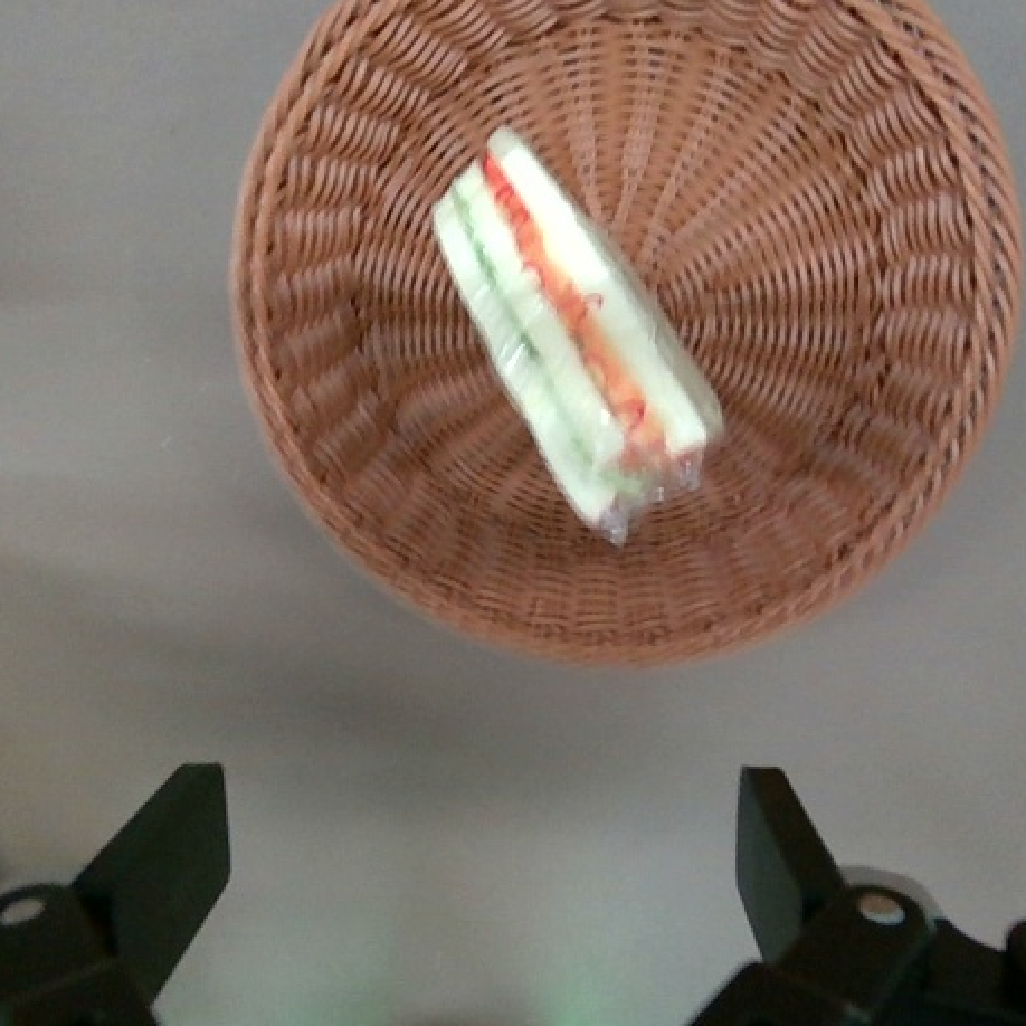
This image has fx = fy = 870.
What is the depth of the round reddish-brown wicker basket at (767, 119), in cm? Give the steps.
True size ~ 29.0 cm
Edges: (235, 309), (1015, 309)
Apparent size = 1015 - 235 = 780 px
Depth = focal length * true size / apparent size = 870 * 29.0 / 780 = 32.3 cm
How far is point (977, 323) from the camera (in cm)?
31.5
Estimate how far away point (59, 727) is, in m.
0.49
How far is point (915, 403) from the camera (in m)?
0.34
